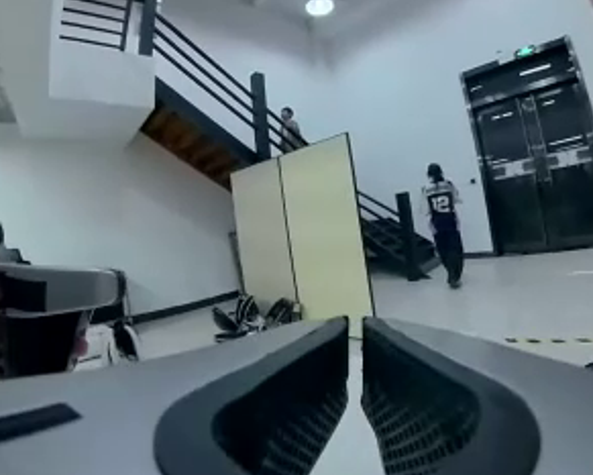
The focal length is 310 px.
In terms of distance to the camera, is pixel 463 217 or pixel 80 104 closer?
pixel 80 104

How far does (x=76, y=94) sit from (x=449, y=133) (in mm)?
5332

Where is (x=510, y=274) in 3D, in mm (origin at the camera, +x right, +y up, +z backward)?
(2746, -596, -3474)

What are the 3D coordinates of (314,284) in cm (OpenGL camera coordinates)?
(16.9, -45.1, -299.5)

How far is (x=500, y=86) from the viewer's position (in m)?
3.90

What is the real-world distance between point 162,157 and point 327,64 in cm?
436.4

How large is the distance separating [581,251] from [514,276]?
130.4 centimetres

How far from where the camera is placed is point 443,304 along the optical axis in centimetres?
314.1

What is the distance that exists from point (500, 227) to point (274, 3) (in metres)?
6.51

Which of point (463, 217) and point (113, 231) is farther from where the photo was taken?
point (463, 217)

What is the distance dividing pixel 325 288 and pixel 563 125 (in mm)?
4246

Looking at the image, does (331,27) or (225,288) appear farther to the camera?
(331,27)

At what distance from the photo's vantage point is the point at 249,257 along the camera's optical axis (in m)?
3.70

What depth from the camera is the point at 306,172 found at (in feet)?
9.38

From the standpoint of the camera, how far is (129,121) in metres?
3.37

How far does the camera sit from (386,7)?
196.42 inches

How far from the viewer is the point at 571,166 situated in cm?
335.9

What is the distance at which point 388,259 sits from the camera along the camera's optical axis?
16.065ft

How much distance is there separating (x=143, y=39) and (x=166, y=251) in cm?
282.7

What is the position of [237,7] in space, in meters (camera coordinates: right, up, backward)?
(-1.350, 4.387, -5.016)

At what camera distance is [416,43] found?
4.73m
